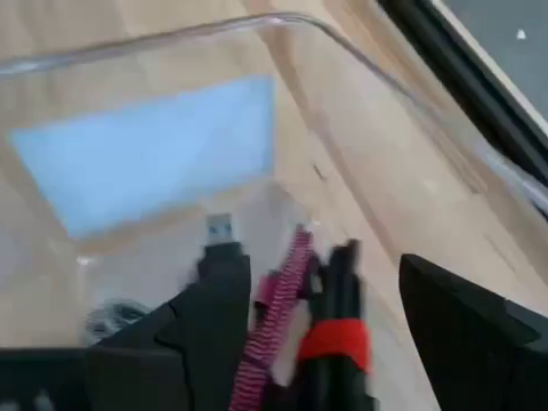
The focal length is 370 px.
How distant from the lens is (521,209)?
0.680ft

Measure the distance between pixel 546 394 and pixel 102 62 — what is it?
11.45 inches

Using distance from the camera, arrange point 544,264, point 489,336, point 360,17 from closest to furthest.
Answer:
point 489,336, point 544,264, point 360,17

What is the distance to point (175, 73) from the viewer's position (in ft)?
0.829

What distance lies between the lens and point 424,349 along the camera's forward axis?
0.088 meters

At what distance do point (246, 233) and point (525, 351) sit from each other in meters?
0.168

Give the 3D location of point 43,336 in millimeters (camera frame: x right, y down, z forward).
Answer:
(-122, 70, 202)

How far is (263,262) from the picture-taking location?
20.8 cm

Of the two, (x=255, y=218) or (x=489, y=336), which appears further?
(x=255, y=218)

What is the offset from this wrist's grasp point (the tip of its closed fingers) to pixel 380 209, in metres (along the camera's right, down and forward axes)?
(0.046, -0.016, 0.104)

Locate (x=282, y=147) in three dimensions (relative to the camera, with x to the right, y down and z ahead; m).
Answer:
(0.006, -0.036, 0.230)

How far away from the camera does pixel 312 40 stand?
0.834 feet

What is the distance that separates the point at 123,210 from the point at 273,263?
94mm

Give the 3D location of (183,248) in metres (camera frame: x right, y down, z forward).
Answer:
(-0.051, 0.024, 0.213)

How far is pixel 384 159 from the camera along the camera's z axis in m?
0.223

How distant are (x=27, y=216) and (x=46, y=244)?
0.023 m

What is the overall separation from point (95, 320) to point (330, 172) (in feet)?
0.508

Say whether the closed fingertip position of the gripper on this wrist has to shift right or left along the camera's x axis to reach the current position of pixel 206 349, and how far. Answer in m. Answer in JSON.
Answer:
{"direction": "left", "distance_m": 0.029}

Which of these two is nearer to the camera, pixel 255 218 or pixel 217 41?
pixel 255 218

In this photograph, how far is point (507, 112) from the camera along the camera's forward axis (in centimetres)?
22.0

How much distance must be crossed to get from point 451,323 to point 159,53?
0.254m

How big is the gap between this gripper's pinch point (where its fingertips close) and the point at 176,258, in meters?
0.126

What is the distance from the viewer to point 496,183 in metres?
0.213

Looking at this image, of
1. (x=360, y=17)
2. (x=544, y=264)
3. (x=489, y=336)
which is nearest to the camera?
(x=489, y=336)

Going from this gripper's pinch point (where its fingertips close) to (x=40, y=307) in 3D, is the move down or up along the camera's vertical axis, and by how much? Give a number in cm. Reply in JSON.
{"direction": "down", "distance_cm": 3.8}

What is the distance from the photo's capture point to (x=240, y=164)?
22.5 cm

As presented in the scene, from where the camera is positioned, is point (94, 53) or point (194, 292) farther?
point (94, 53)
